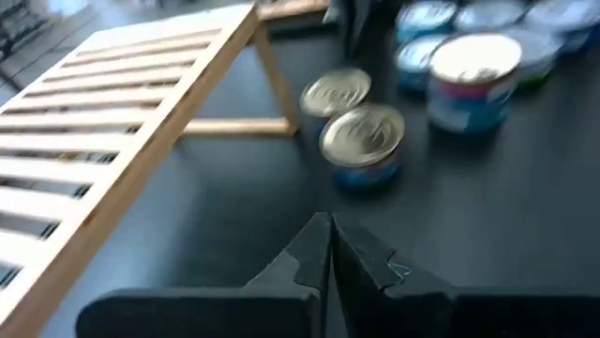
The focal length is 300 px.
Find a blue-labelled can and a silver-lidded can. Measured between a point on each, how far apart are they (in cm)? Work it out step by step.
Blue-labelled can: pixel (473, 62), depth ~ 30.9 cm
Silver-lidded can: pixel (486, 15), depth ~ 42.6 cm
Difference in the image plane ~ 13.8 cm
Depth difference = 42.6 - 30.9 = 11.7 cm
Total distance = sqrt(difference in the image plane**2 + depth difference**2) = sqrt(13.8**2 + 11.7**2) = 18.1 cm
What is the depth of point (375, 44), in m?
0.51
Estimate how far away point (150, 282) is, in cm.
33.4
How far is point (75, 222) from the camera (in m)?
0.17
